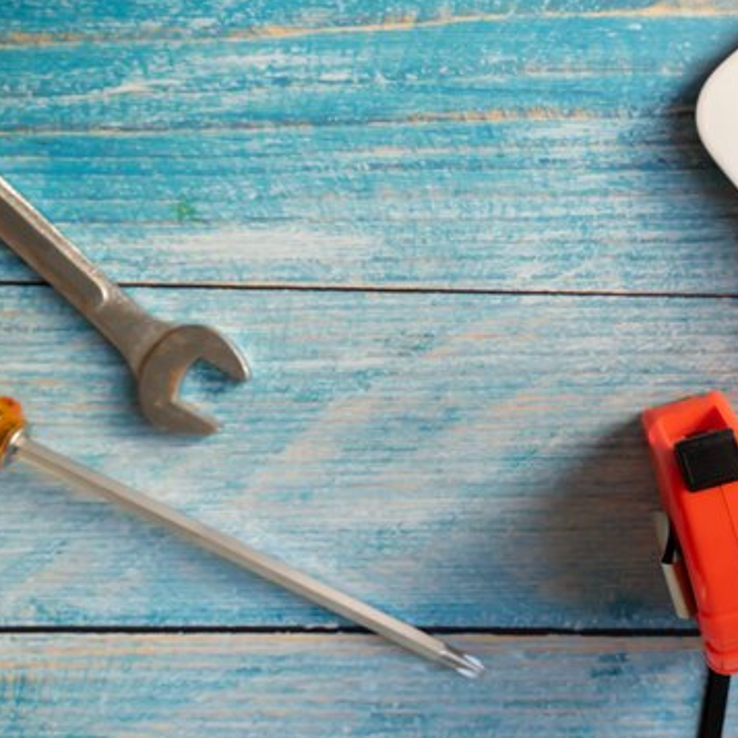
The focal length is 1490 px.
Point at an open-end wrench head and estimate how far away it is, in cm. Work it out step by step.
Location: (176, 369)
Opposite edges: (154, 422), (213, 329)
Apparent size = √((213 − 154)² + (422 − 329)²) = 110 px
Physical size ≈ 3.4 cm
Distance = focal length × physical size ÷ apparent size = 1490 × 3.4 ÷ 110 = 46.1 cm
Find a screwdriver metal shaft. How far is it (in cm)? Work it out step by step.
Location: (240, 557)
Opposite edges: (13, 441), (480, 672)
Apparent size = √((480 − 13)² + (672 − 441)²) = 521 px
Physical size ≈ 15.9 cm
Distance = focal length × physical size ÷ apparent size = 1490 × 15.9 ÷ 521 = 45.5 cm
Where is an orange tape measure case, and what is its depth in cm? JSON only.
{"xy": [726, 536], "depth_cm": 42.1}
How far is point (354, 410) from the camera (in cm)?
46.7
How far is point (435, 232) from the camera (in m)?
0.465
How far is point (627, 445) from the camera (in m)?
0.468
